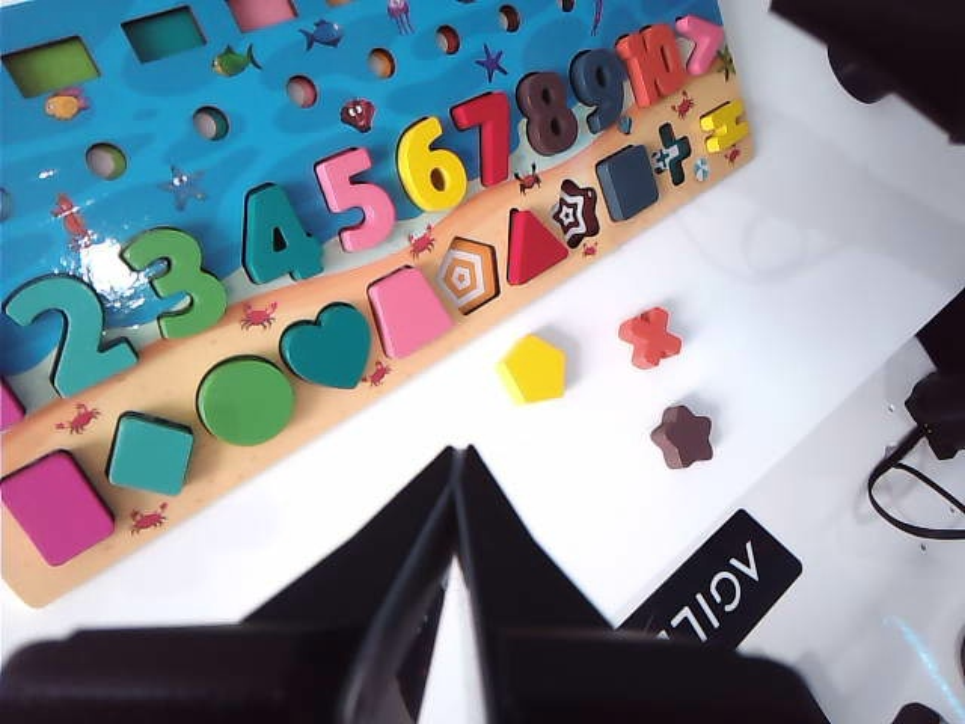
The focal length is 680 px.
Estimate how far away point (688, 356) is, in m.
0.393
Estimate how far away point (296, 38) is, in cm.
26.9
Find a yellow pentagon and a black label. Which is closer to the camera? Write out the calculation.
Yellow pentagon: pixel (531, 370), depth ≈ 33.2 cm
Black label: pixel (729, 584), depth ≈ 42.6 cm
Comparison: 33.2 < 42.6
Closer to the camera: yellow pentagon
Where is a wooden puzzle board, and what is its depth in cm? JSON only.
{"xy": [159, 388], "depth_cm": 25.2}
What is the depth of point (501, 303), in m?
0.335
